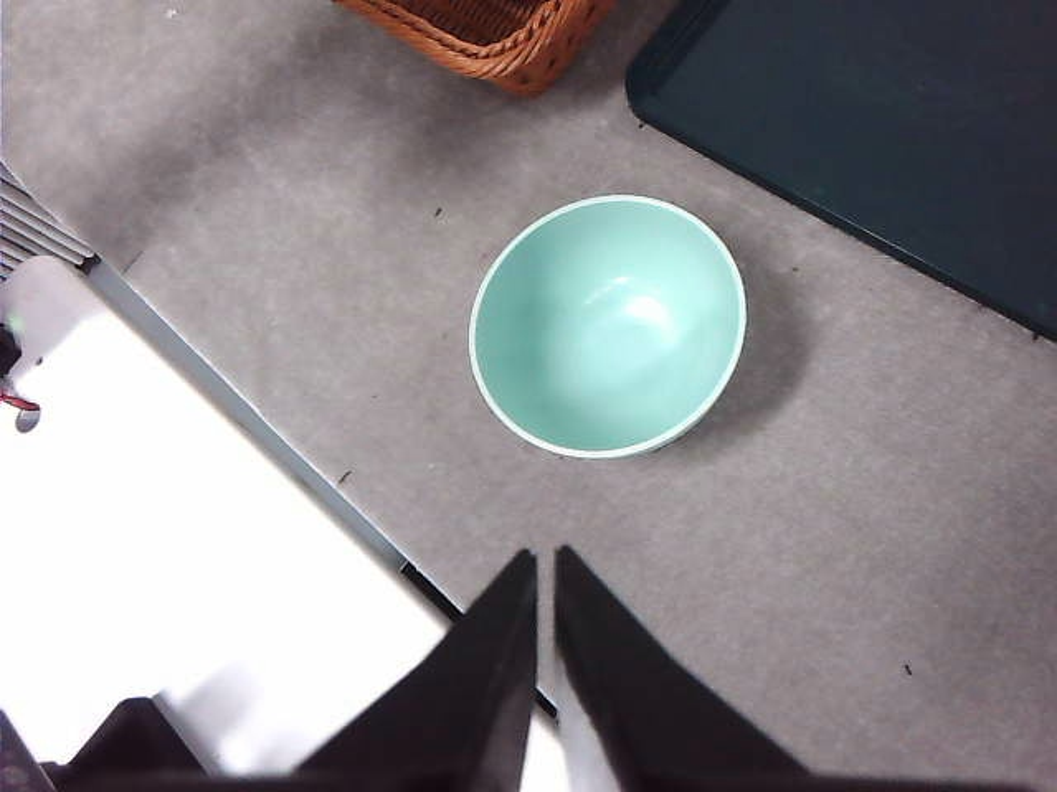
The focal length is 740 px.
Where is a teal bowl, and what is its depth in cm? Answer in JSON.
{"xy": [606, 320], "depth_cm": 37.0}
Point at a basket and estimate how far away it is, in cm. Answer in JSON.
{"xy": [516, 45], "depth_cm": 36.6}
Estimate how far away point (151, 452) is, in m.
0.43
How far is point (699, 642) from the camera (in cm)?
32.0
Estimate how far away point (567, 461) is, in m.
0.36
